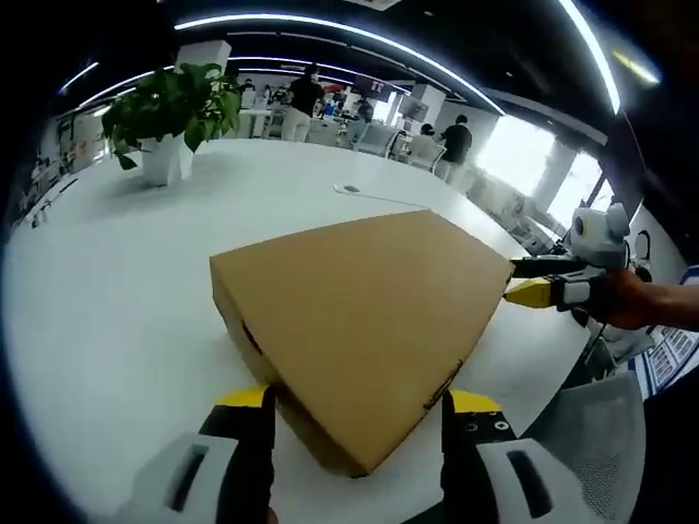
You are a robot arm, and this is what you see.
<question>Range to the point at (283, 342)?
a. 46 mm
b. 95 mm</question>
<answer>b.</answer>
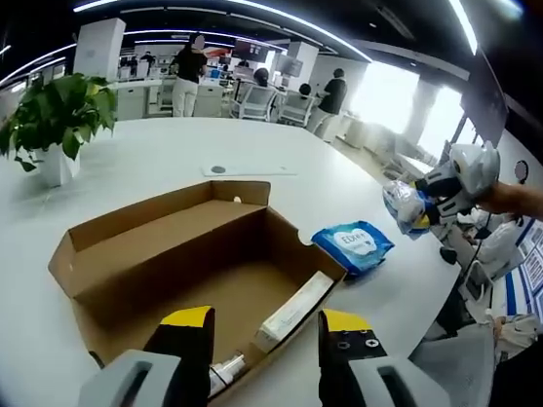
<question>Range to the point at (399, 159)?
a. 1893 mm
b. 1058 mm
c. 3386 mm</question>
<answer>a.</answer>
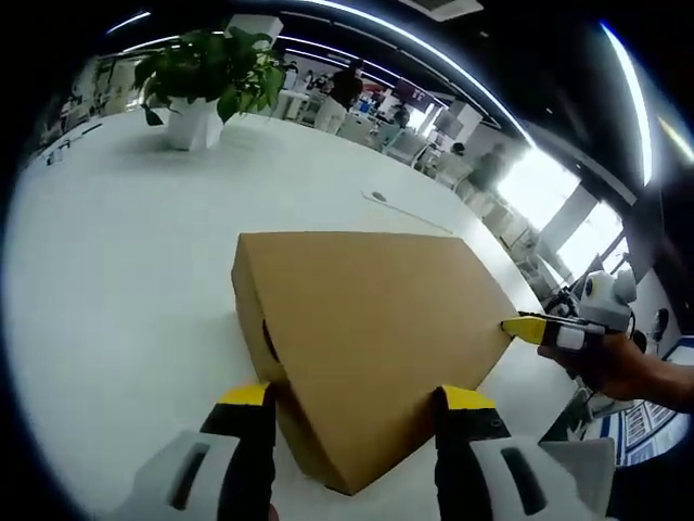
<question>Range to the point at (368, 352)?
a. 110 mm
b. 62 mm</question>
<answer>a.</answer>
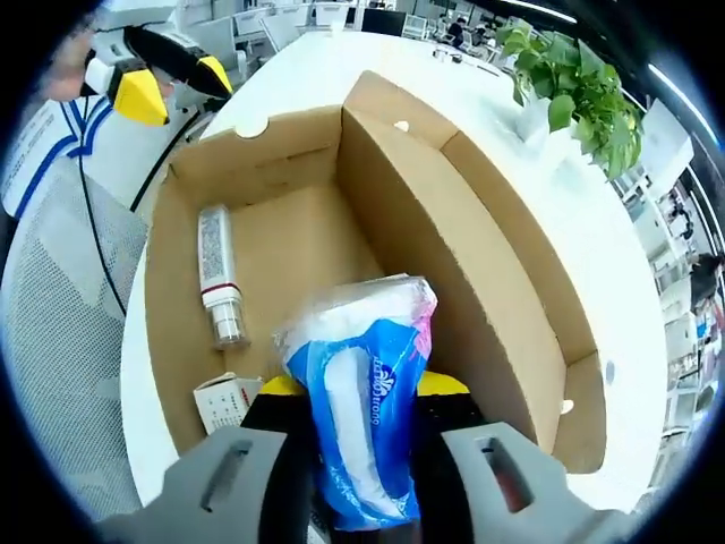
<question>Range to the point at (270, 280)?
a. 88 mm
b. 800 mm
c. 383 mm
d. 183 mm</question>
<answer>d.</answer>
